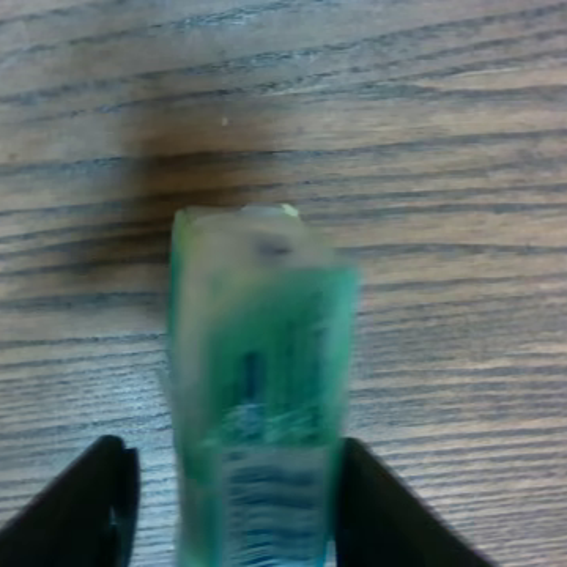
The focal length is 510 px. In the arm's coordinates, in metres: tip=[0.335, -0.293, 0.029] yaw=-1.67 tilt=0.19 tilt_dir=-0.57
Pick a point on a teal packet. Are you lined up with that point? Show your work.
Teal packet: at (259, 454)
Where the gripper would land: (218, 465)
Error right in the image ≈ 0.005 m
Error up in the image ≈ 0.013 m
Image right, in the arm's axes = (cos(yaw), sin(yaw)) = (cos(-1.67), sin(-1.67)) = (-0.099, -0.995)
Image up, in the arm's axes = (-sin(yaw), cos(yaw)) = (0.995, -0.099)
Move = error right × image right + error up × image up = 0.005 × (-0.099, -0.995) + 0.013 × (0.995, -0.099) = (0.012, -0.006) m
New position = tip + move = (0.335, -0.293) + (0.012, -0.006) = (0.347, -0.299) m
Length of the move = √(0.012² + (-0.006)²) = 0.013 m
Lined up (within 0.02 m)? 0.013 < 0.02, so yes
